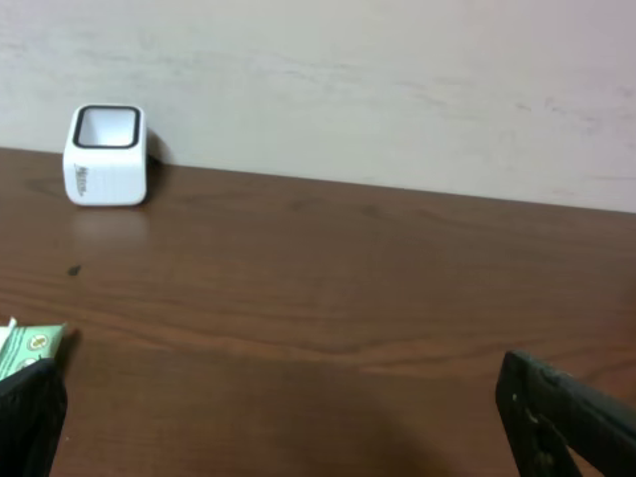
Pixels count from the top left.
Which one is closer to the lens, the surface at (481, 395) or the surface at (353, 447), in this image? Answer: the surface at (353, 447)
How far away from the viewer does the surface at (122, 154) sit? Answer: around 454 millimeters
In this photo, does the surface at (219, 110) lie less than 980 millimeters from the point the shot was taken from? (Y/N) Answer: Y
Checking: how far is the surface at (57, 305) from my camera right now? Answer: around 330 millimeters
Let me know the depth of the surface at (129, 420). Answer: around 256 millimeters
